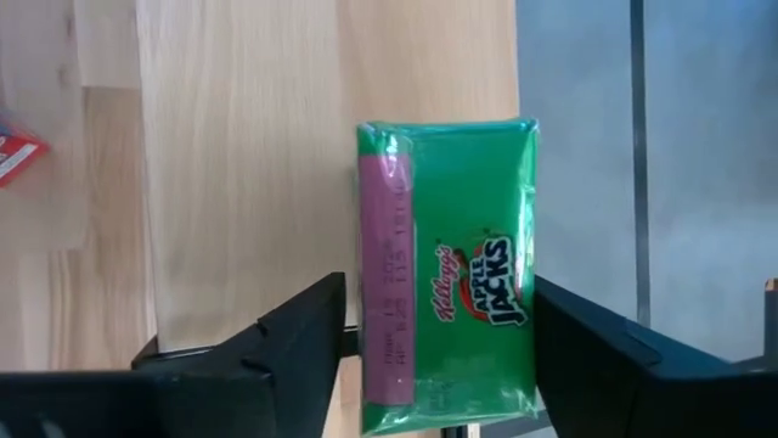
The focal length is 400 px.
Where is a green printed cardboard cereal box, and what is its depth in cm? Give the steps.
Position in the image: (446, 174)
Edge pixels: (361, 278), (532, 275)
Size in the image = √((532 − 361)² + (278 − 275)²) = 171 px
True size ≈ 3.9 cm
Depth = focal length × true size / size in the image = 400 × 3.9 / 171 = 9.1 cm
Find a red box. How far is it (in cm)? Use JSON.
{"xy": [22, 146], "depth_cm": 25.9}
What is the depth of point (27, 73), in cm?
27.4
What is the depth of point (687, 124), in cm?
171.7
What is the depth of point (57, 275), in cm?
28.3
